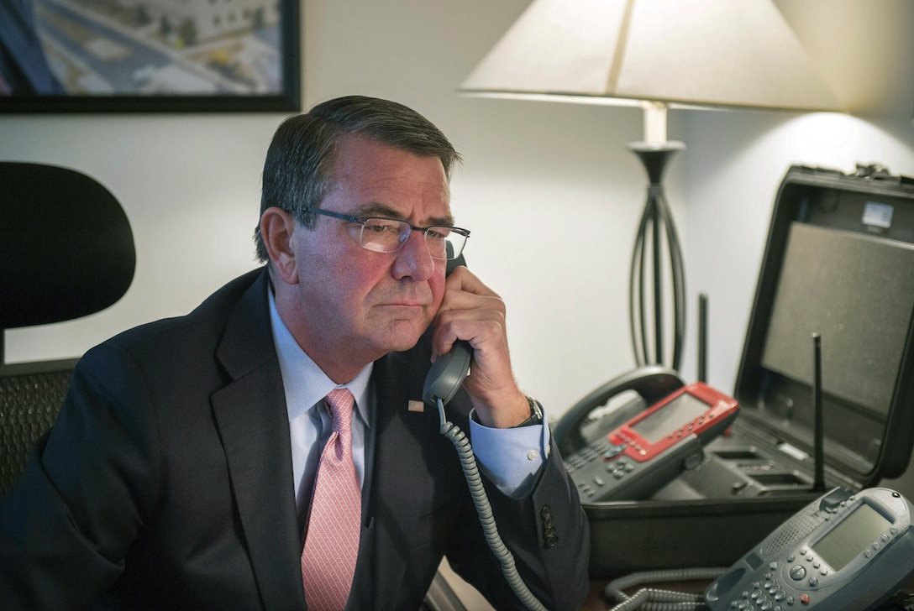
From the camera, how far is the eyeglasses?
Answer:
around 1.30m
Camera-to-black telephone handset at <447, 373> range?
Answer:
around 1.32m
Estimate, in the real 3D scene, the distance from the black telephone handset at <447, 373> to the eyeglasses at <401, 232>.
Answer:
around 0.14m
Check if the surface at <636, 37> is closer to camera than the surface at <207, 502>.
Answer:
no
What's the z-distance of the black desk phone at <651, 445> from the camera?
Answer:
around 1.44m
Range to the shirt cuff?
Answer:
around 1.34m
